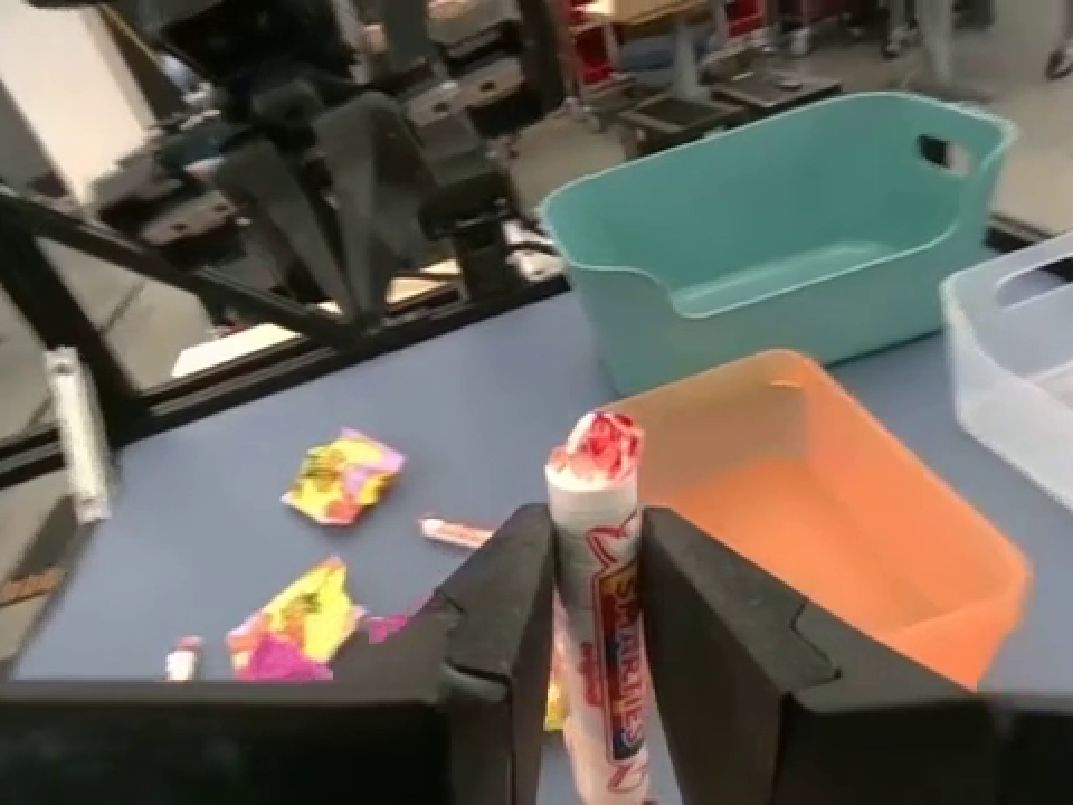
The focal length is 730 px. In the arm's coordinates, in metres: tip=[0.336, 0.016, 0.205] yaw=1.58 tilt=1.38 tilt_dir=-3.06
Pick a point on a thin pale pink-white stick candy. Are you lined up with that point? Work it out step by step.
Thin pale pink-white stick candy: at (595, 593)
Going straight down, the gripper lands at: (604, 529)
Error right in the image ≈ -0.002 m
Error up in the image ≈ -0.013 m
Image right, in the arm's axes = (cos(yaw), sin(yaw)) = (cos(1.58), sin(1.58)) = (-0.009, 1.000)
Image up, in the arm's axes = (-sin(yaw), cos(yaw)) = (-1.000, -0.009)
Move = error right * image right + error up * image up = -0.002 * (-0.009, 1.000) + (-0.013) * (-1.000, -0.009) = (0.013, -0.002) m
Target = tip + move = (0.336, 0.016) + (0.013, -0.002) = (0.349, 0.014) m
Distance to move = sqrt(0.013^2 + (-0.002)^2) = 0.013 m
Lined up (within 0.02 m)? 0.013 < 0.02, so yes
